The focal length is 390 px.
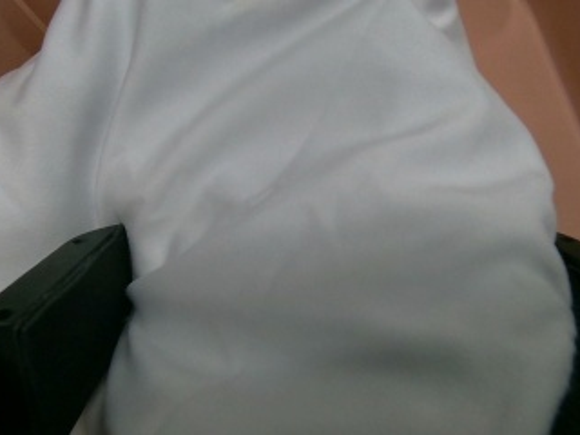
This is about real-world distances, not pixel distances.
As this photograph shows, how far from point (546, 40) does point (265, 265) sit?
12.8 centimetres

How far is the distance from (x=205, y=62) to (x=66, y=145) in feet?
0.12

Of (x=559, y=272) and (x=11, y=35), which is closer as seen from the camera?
(x=559, y=272)

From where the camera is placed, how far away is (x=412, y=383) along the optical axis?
0.07m

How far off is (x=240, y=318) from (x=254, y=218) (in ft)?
0.06

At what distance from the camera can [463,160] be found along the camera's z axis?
80mm

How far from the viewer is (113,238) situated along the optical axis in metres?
0.08

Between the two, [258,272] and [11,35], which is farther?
[11,35]

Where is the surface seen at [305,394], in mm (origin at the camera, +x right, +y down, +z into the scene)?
(3, 32, 72)

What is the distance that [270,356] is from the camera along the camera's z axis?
0.07 metres

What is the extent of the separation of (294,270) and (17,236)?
63 mm

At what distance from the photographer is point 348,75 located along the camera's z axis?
0.09m

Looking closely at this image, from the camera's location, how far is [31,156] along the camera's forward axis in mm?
87

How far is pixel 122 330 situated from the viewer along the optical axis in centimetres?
8.1

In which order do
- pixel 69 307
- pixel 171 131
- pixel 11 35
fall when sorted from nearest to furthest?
pixel 69 307 < pixel 171 131 < pixel 11 35

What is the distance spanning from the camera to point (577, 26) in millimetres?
123

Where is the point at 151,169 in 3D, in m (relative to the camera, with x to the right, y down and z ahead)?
(-0.031, -0.011, 0.086)

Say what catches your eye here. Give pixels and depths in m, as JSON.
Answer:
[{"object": "crumpled white cloth", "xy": [316, 225], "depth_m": 0.077}]
